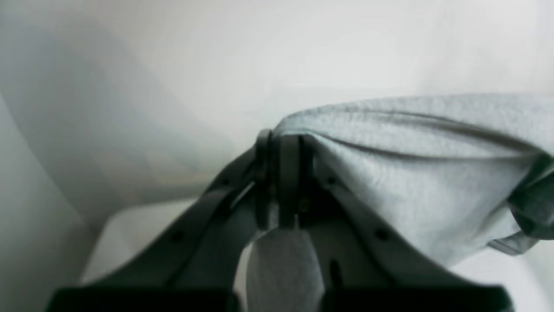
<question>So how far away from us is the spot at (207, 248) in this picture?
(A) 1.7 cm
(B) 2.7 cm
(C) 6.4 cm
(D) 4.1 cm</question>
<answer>C</answer>
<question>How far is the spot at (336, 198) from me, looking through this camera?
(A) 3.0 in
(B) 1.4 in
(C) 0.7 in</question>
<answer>A</answer>
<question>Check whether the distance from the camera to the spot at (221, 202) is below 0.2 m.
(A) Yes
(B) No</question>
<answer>A</answer>
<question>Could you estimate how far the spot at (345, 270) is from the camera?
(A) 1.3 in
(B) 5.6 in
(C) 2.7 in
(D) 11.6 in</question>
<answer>C</answer>
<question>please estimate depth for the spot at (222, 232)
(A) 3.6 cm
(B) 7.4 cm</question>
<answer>B</answer>
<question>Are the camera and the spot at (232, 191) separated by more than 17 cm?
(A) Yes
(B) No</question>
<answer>B</answer>
